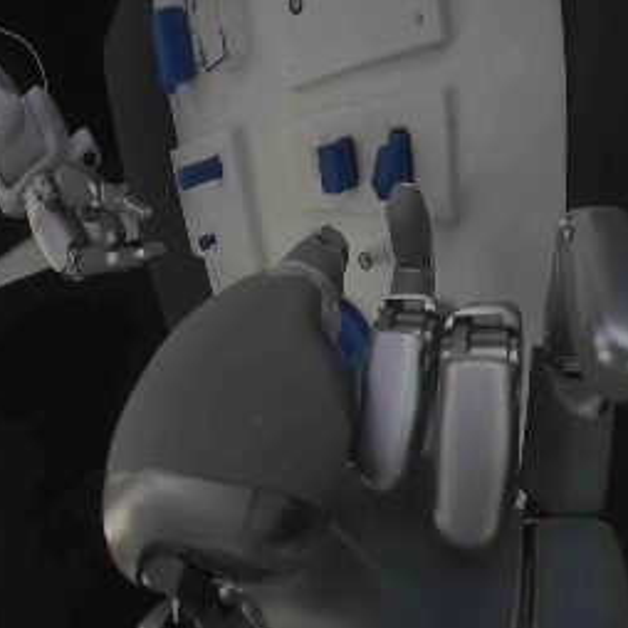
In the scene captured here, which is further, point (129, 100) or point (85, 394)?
point (85, 394)

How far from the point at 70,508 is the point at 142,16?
1248mm

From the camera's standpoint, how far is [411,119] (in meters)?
0.14

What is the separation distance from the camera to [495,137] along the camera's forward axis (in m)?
0.12

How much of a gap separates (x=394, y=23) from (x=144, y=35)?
0.42 metres

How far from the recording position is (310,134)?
0.19 m

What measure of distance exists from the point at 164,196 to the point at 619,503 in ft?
1.86

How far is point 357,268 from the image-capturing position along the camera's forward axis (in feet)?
0.71

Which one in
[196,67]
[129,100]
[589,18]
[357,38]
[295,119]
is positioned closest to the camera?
[589,18]

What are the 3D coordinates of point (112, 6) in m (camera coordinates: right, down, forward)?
(-0.923, -1.046, 1.095)

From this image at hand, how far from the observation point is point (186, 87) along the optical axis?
12.16 inches

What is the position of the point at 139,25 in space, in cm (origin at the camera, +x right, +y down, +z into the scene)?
(-25.7, -31.7, 37.5)

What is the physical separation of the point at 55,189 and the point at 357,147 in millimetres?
350

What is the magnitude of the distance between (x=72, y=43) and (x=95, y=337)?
38.51 inches

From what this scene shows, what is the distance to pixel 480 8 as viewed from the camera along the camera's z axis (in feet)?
0.34

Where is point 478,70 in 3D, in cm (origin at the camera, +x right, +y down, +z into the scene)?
(6.9, -8.3, 11.7)

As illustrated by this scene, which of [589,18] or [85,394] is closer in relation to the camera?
[589,18]

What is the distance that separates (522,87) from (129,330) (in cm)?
145.6

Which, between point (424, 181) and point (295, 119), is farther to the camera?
point (295, 119)

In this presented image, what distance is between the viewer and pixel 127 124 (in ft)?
1.75

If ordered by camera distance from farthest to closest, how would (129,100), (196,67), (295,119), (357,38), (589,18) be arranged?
(129,100) → (196,67) → (295,119) → (357,38) → (589,18)

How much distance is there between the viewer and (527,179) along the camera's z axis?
4.72 inches

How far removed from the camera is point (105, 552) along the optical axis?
3.043ft
